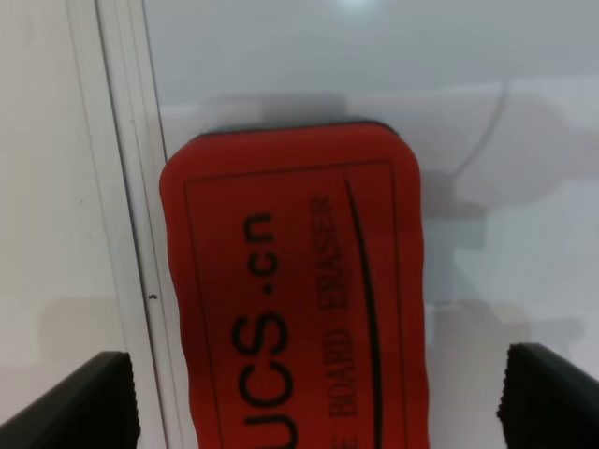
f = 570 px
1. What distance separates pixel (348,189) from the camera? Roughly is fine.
13 cm.
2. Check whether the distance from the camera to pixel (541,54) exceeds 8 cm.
Yes.
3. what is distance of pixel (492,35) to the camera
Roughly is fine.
14 cm.
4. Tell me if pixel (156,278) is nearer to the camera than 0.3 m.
Yes.
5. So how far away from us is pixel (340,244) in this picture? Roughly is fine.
13 cm.
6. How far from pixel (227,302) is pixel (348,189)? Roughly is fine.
4 cm.
